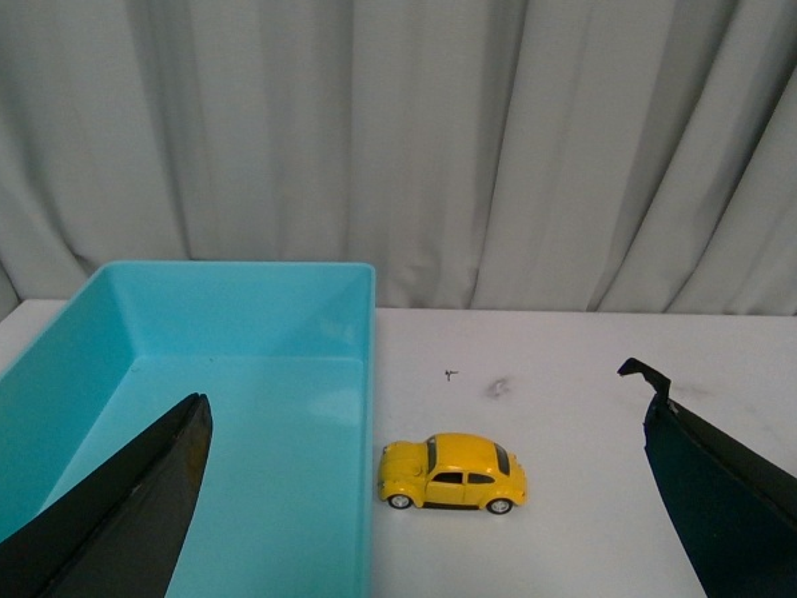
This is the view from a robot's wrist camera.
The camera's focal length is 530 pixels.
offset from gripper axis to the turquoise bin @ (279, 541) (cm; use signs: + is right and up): -6.9, -25.6
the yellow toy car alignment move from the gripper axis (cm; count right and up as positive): +4.9, -22.0
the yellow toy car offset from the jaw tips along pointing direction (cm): 17.3
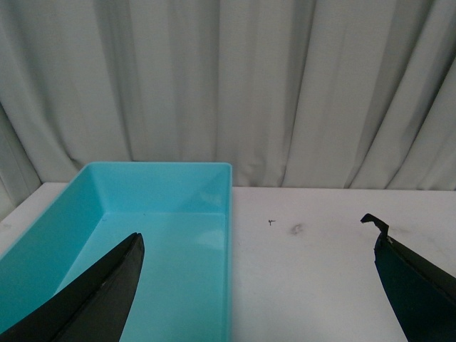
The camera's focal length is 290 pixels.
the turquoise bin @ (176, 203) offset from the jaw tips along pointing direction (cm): 34.0
